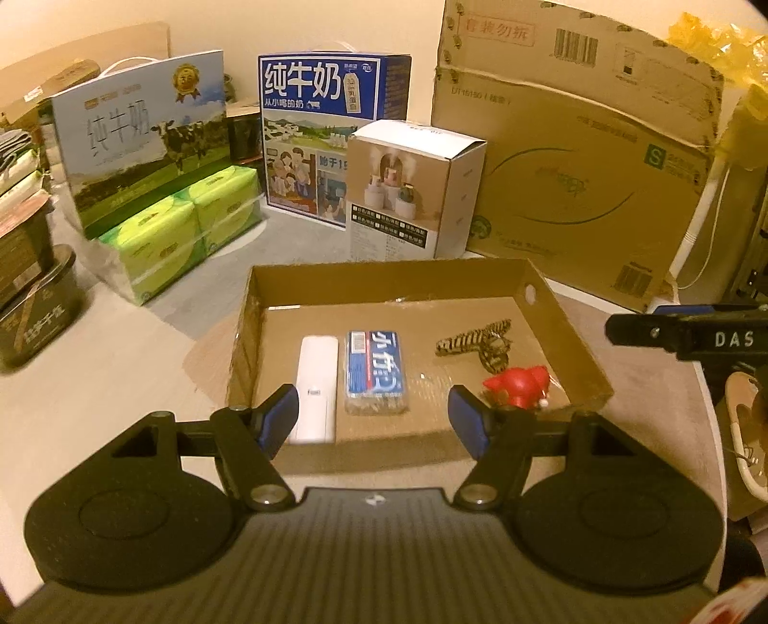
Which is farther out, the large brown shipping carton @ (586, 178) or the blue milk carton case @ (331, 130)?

Farther: the blue milk carton case

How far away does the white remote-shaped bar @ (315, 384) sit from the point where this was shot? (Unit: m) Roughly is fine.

0.32 meters, roughly.

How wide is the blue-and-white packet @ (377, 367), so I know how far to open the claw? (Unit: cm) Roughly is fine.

Maybe 5 centimeters.

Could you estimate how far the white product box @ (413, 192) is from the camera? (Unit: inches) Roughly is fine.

The depth is 15 inches.

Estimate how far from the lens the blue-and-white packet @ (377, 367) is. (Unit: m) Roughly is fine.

I'd estimate 0.32 meters.

